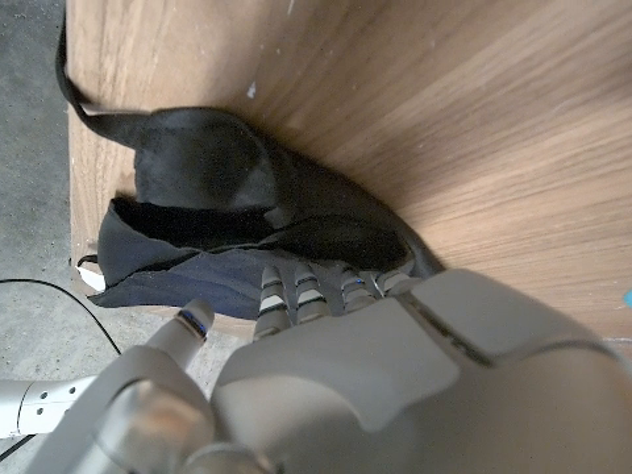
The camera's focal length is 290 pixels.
Input: Which one is closer up, the surface at 233,107 or the surface at 349,196?
Output: surface at 233,107
Input: Is the distance from the camera to the surface at 46,266 greater than the distance to the surface at 0,364?
Output: yes
Input: which one is more distant the surface at 551,303 or the surface at 5,179
Output: surface at 5,179
